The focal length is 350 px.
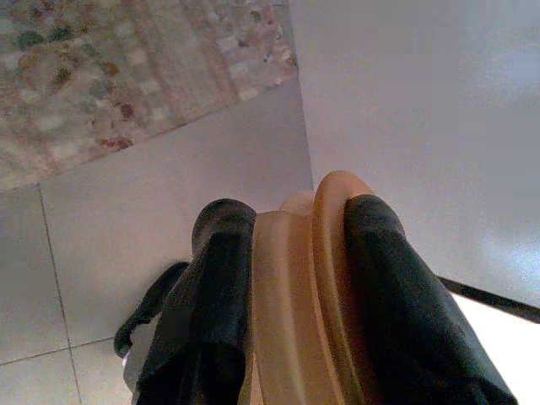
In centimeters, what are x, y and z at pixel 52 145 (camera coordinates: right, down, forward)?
(-36.4, -9.5, 56.4)

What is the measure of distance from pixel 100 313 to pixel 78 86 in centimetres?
38.7

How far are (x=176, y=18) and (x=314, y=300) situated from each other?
64.7 centimetres

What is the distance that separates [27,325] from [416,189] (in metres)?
0.637

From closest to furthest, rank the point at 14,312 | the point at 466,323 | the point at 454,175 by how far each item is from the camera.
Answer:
1. the point at 466,323
2. the point at 454,175
3. the point at 14,312

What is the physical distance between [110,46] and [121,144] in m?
0.163

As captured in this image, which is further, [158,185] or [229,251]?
[158,185]

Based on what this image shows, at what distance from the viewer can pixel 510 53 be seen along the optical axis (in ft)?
0.886

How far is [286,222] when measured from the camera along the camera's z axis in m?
0.084

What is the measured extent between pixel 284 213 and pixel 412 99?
345 millimetres

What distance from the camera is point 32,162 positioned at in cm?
55.9

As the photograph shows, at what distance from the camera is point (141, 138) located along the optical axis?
1.953ft

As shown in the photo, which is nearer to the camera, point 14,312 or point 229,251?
point 229,251

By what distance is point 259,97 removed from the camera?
2.085ft

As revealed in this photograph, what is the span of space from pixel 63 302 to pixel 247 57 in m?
0.534

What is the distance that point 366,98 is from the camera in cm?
45.3

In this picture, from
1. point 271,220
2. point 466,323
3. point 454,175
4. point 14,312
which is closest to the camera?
point 466,323

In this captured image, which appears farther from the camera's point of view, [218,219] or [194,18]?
[194,18]

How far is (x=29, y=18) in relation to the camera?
539 millimetres

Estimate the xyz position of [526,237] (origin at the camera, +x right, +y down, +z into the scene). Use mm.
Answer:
(211, 29, 284)

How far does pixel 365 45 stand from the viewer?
43.3 centimetres

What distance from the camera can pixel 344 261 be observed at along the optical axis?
0.248 feet

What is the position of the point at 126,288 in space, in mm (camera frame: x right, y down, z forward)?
(-258, 150, 602)
